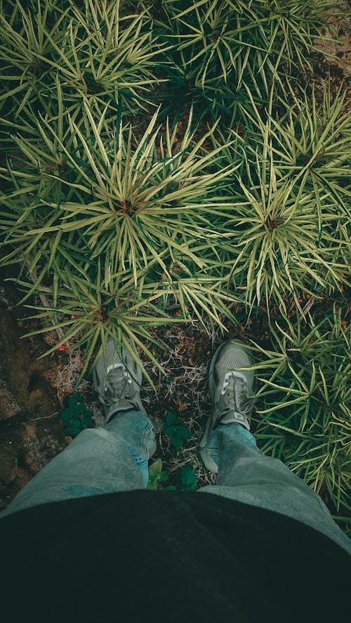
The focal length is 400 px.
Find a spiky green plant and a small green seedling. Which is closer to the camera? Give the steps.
Spiky green plant: at (102, 314), depth: about 81.1 cm
Small green seedling: at (76, 415), depth: about 94.3 cm
Comparison: 81.1 < 94.3
Answer: spiky green plant
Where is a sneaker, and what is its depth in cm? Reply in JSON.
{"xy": [230, 388], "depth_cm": 96.0}
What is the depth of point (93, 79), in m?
0.79
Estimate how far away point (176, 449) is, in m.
0.97
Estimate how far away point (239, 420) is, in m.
0.93
